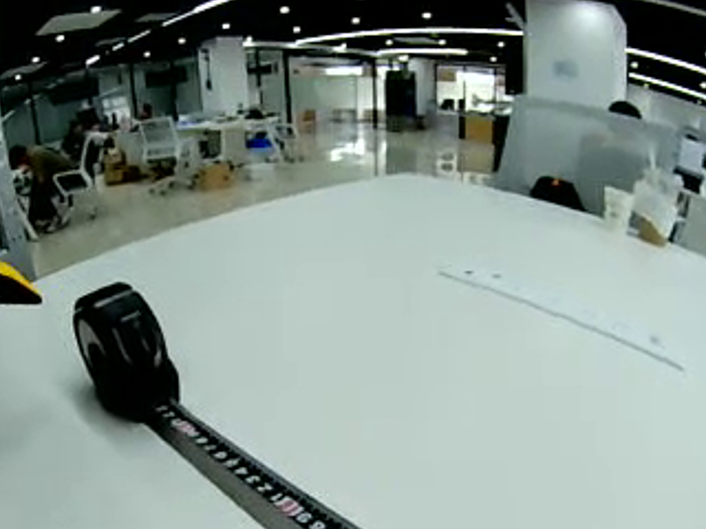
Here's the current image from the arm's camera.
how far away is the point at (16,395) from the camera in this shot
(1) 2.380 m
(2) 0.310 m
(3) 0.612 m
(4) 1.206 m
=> 2
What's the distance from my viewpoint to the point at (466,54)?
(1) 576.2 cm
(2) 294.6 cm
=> 1
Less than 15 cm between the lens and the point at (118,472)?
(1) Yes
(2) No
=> 2
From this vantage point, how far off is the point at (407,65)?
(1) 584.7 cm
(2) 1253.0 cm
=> 1
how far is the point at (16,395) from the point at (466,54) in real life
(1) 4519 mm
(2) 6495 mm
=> 2
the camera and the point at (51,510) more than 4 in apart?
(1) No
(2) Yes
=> 2
